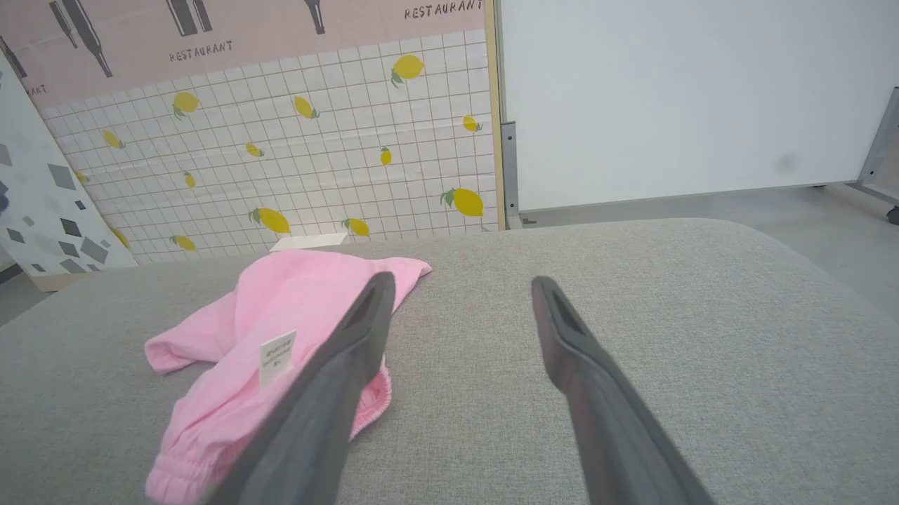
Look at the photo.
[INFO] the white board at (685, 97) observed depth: 96.8 centimeters
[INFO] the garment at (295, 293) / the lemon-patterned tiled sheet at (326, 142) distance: 70.3 centimeters
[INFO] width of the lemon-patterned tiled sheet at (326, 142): 47.7 centimeters
